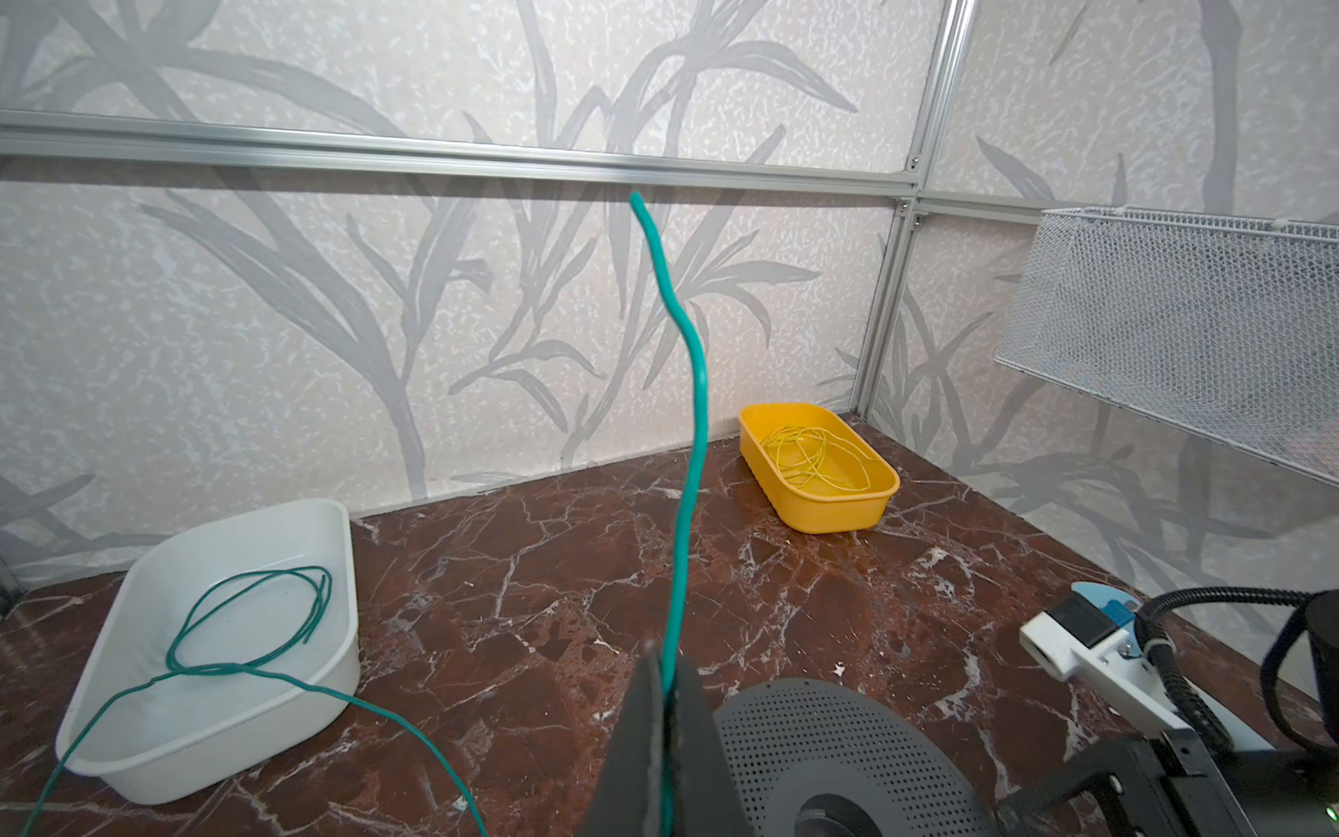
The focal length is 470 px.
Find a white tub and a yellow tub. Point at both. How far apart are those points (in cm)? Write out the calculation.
White tub: pixel (164, 751), depth: about 29.9 cm
Yellow tub: pixel (816, 510), depth: about 57.6 cm
Difference across the image: about 51.0 cm
Depth difference = 57.6 - 29.9 = 27.7 cm
Distance = sqrt(difference across the image^2 + depth difference^2) = sqrt(51.0^2 + 27.7^2) = 58.0 cm
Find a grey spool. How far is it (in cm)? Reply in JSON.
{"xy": [811, 739], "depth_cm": 32.4}
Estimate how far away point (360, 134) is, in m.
0.47
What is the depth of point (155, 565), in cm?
43.2
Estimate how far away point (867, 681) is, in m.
0.44
